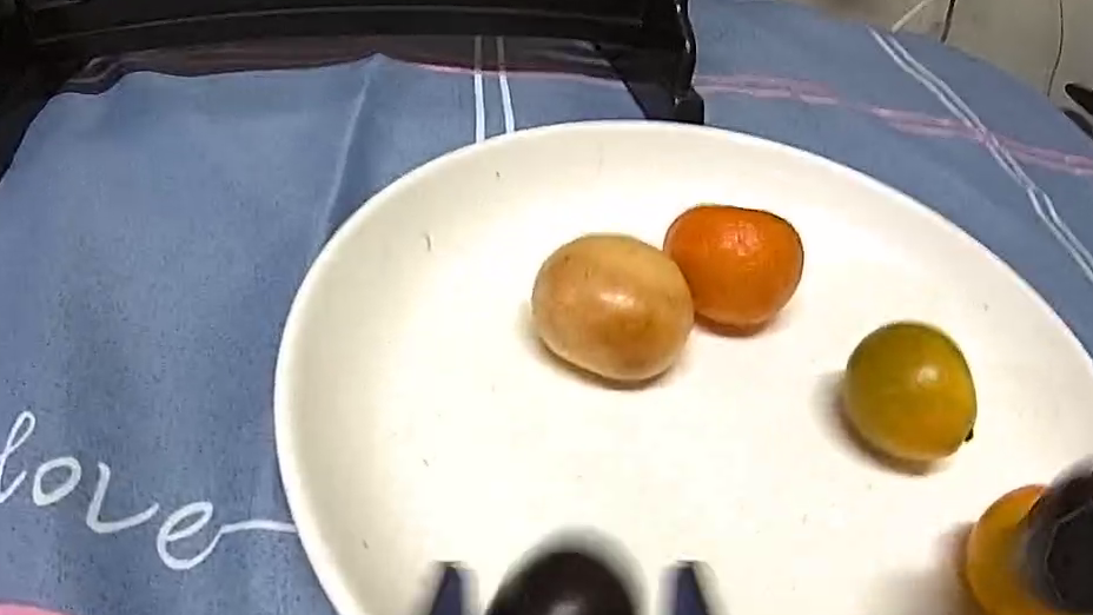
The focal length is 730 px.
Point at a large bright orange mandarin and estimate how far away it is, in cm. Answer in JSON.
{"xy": [743, 256], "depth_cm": 21.0}
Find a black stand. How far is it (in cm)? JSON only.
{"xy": [44, 33], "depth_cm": 26.8}
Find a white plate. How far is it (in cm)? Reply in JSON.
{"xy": [430, 431], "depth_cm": 18.4}
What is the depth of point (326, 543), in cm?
12.9
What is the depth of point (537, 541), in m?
0.169
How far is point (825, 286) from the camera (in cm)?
25.2
